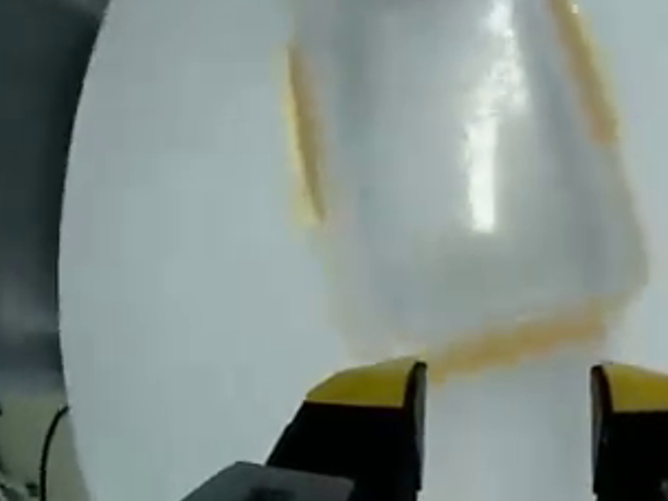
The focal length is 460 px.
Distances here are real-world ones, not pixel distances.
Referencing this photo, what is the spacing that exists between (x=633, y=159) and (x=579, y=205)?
3.7cm

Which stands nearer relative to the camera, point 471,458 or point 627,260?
point 627,260

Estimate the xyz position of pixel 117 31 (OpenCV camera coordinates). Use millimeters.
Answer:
(-182, -149, 308)

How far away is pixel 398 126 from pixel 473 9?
2.98 inches

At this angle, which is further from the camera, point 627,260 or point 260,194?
point 260,194

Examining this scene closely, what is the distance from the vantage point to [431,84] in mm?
221

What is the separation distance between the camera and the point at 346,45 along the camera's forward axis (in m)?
0.238

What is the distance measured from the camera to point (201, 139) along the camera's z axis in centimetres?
26.9

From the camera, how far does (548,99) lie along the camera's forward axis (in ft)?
0.657

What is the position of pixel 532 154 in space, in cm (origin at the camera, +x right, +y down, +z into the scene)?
(9.4, -4.5, 20.3)

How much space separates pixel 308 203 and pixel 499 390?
0.433 feet

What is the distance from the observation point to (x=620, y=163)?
18.7 cm

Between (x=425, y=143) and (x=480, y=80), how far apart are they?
0.043 metres

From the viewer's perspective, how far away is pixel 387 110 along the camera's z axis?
0.750 feet

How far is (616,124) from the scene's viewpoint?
18.8 centimetres

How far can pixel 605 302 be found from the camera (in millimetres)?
190

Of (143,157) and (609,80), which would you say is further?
(143,157)

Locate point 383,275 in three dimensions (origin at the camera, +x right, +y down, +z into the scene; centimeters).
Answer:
(2.4, 1.2, 22.7)

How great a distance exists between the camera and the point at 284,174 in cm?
24.7

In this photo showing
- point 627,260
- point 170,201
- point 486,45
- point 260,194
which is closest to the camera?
point 627,260

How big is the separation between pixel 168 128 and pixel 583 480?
30.6cm

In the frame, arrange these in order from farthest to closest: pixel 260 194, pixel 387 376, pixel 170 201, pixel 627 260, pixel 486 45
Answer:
pixel 170 201, pixel 260 194, pixel 486 45, pixel 627 260, pixel 387 376

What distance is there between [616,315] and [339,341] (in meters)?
0.136
